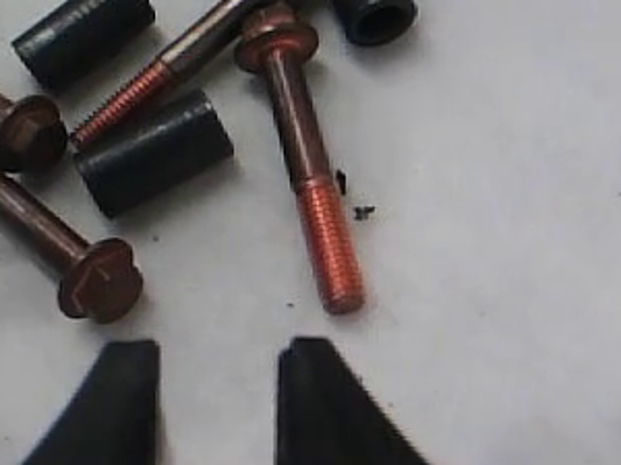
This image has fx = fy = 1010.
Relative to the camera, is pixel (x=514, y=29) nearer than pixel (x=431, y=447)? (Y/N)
N

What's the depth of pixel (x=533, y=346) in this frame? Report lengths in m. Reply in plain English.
Approximately 0.220 m.

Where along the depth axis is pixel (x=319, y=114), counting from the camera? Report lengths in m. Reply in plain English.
The depth is 0.247 m.

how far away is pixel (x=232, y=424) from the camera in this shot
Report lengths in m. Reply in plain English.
Estimated at 0.220 m.

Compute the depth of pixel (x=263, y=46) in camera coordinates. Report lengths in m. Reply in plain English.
Pixel (x=263, y=46) sits about 0.241 m away.

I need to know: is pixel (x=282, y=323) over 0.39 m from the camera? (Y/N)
N

